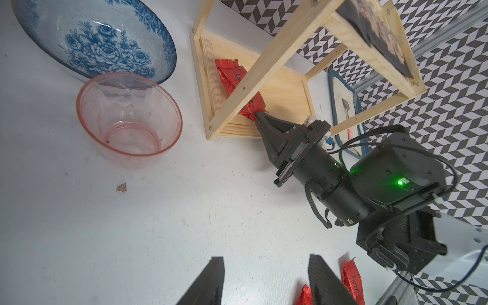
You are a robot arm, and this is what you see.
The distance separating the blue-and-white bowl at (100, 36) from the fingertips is twenty-nine centimetres.
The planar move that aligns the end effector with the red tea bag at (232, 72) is four centimetres left and nine centimetres up.
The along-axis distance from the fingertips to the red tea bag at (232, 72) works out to twenty-six centimetres.
